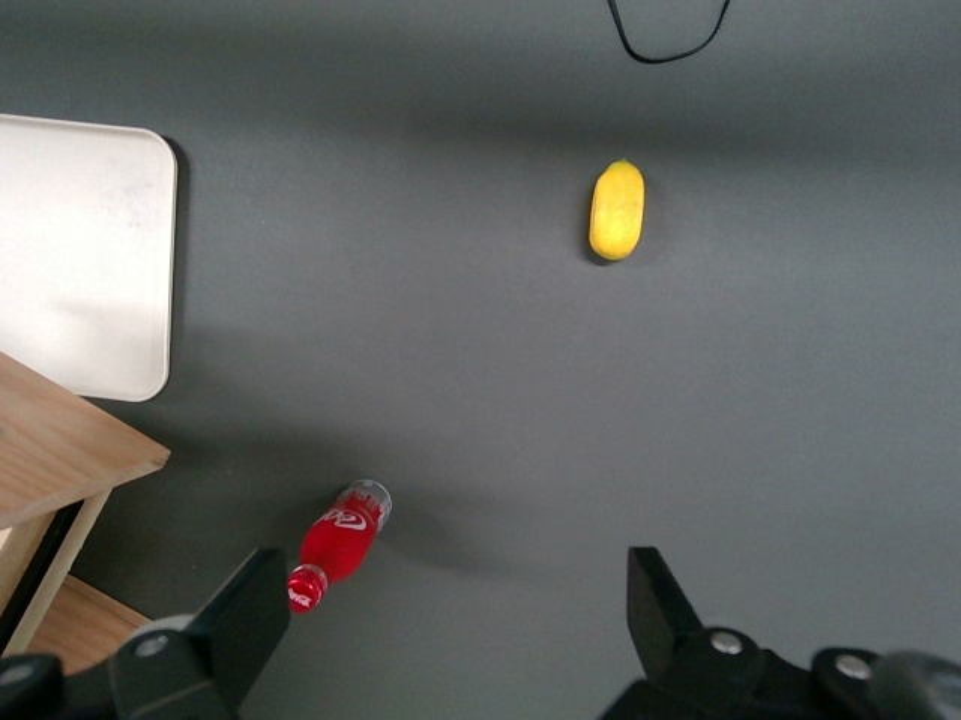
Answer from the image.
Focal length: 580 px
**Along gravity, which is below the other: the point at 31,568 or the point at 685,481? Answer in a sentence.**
It's the point at 685,481.

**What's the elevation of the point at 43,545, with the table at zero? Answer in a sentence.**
Its height is 23.8 cm.

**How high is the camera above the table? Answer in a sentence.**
The camera is at 57.5 cm.

